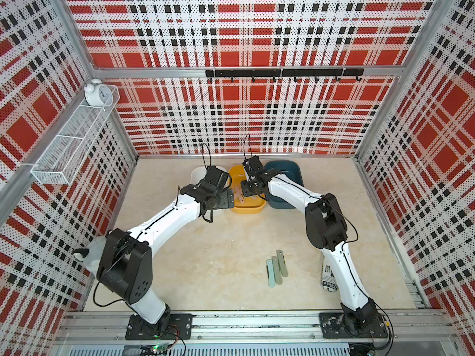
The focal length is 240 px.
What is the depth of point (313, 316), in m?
0.78
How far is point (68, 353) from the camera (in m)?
0.71
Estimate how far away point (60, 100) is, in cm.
77.2
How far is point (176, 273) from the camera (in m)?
0.85
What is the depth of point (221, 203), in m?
0.80
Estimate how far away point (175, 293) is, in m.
0.82
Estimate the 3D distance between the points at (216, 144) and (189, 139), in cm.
14.1
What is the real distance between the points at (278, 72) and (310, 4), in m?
0.23
